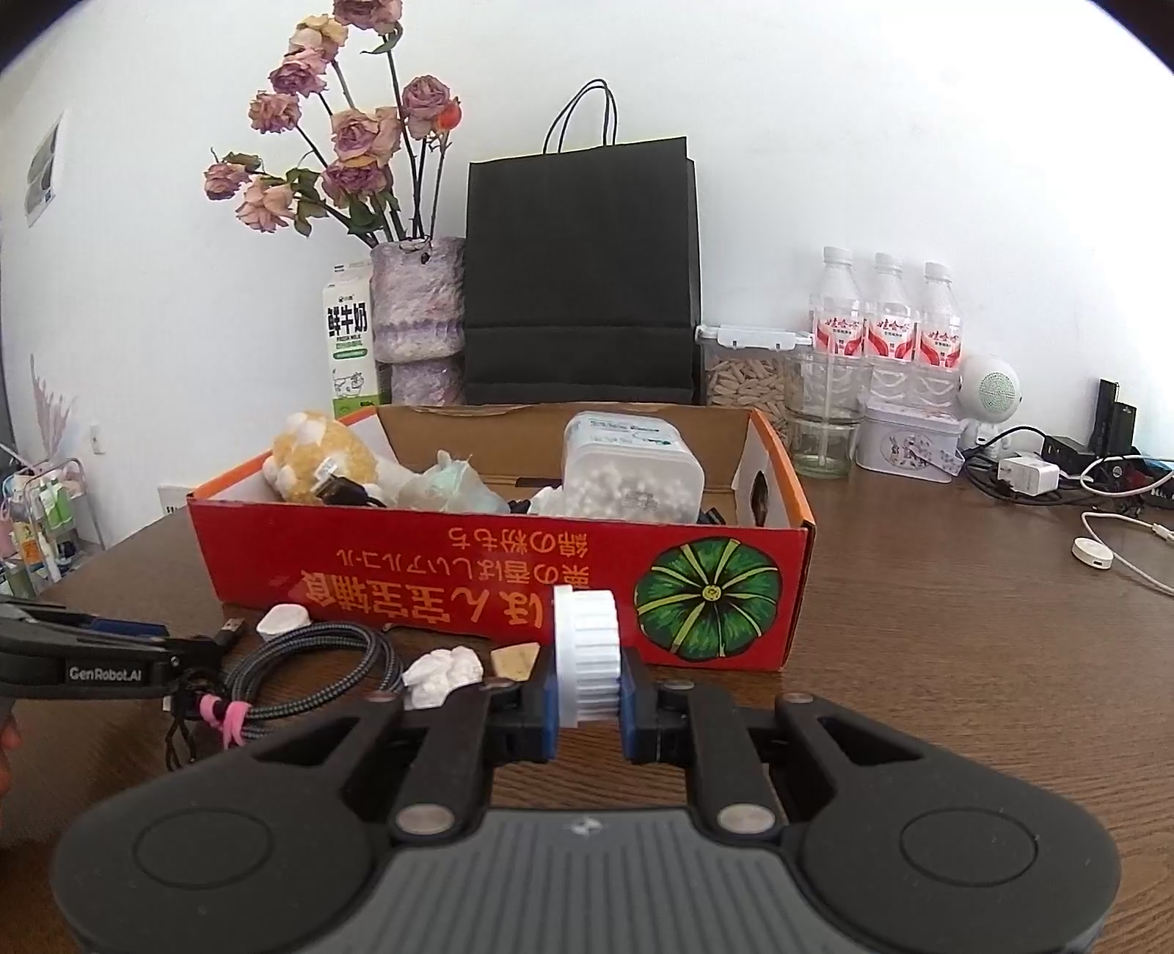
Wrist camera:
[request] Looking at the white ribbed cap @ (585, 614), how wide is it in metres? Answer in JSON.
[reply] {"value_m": 0.013}
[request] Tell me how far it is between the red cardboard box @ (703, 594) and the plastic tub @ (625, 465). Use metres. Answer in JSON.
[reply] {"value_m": 0.068}
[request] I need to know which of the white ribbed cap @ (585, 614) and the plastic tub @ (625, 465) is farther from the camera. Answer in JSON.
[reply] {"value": "plastic tub"}
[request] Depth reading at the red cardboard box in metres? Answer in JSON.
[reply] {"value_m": 0.214}
